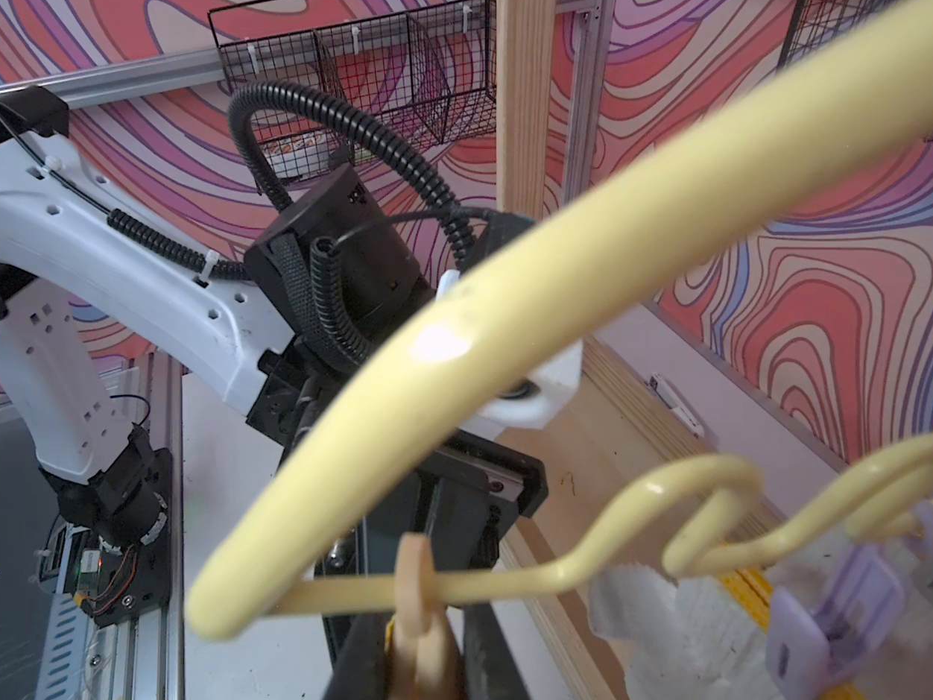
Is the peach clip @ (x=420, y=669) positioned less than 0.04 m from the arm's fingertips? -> yes
